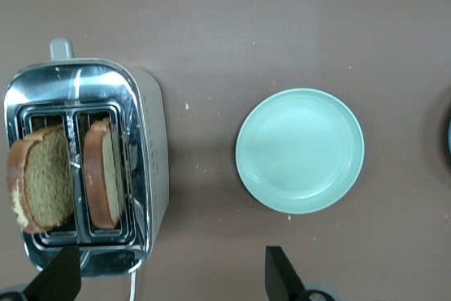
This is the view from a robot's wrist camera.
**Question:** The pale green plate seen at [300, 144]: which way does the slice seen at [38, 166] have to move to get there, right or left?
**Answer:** Right.

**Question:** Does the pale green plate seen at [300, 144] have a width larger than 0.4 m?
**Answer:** Nope.

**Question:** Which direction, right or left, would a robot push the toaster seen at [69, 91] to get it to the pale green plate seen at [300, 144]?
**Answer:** Right.

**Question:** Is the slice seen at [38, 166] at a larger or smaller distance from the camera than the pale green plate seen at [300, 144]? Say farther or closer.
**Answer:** Closer.

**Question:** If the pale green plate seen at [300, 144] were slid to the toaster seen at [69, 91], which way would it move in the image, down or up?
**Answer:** Up.

